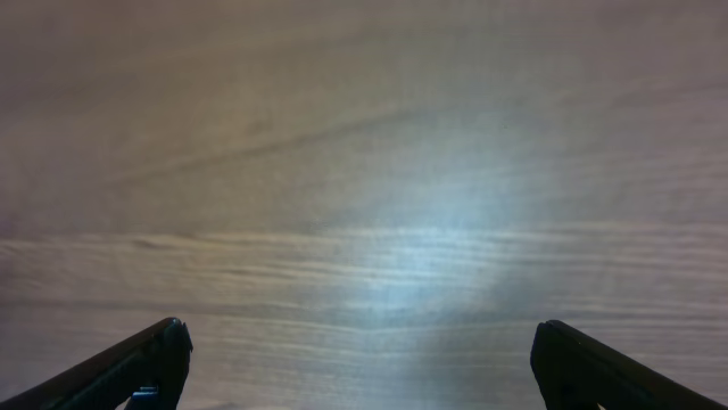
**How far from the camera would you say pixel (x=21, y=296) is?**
Roughly 43.5 centimetres

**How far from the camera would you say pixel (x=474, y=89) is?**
Roughly 35.5 centimetres

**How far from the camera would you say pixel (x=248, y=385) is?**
Roughly 34.9 centimetres

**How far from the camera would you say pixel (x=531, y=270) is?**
Roughly 31.2 centimetres

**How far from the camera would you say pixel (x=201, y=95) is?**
Roughly 43.2 centimetres

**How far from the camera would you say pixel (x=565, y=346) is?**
Roughly 8.1 centimetres

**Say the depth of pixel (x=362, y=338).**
Roughly 33.3 centimetres

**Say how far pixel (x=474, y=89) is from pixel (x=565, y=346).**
Roughly 31.5 centimetres

